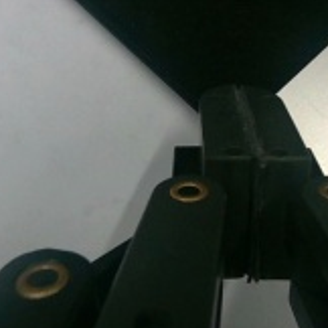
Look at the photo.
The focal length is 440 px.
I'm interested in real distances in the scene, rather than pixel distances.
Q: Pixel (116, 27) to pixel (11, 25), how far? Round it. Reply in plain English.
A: The direct distance between pixel (116, 27) and pixel (11, 25) works out to 3 centimetres.
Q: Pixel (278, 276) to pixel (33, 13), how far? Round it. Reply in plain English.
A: The direct distance between pixel (278, 276) and pixel (33, 13) works out to 10 centimetres.
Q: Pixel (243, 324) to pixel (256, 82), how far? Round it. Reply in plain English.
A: The direct distance between pixel (243, 324) and pixel (256, 82) works out to 6 centimetres.
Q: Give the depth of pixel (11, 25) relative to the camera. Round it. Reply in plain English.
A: The camera is separated from pixel (11, 25) by 13 centimetres.
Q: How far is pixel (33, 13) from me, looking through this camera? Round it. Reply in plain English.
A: The estimated depth of pixel (33, 13) from the camera is 13 centimetres.
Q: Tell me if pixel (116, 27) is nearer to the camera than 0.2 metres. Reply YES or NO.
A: YES
